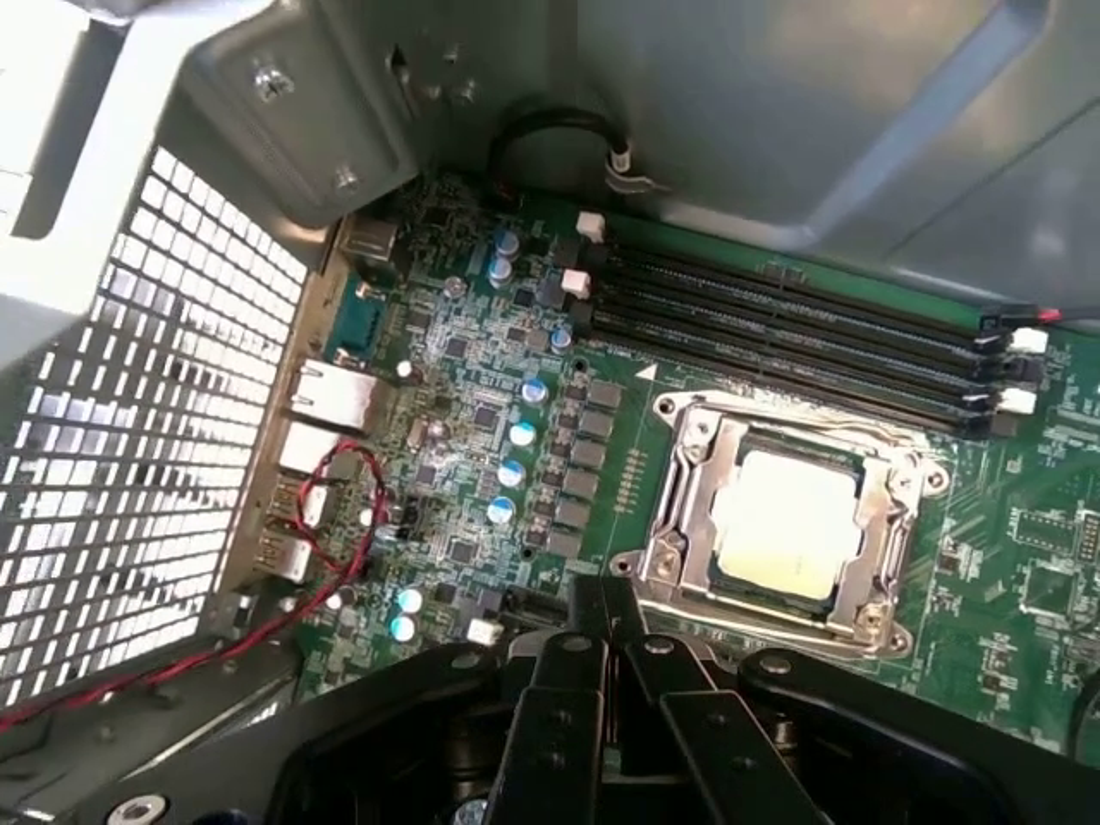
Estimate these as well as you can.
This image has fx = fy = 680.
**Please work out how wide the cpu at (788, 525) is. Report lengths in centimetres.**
Just about 4.8 centimetres.

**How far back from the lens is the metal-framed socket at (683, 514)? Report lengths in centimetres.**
That's 22.3 centimetres.

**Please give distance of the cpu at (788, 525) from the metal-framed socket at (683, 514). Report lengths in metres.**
Looks like 0.034 metres.

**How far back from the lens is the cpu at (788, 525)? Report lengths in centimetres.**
Around 22.0 centimetres.

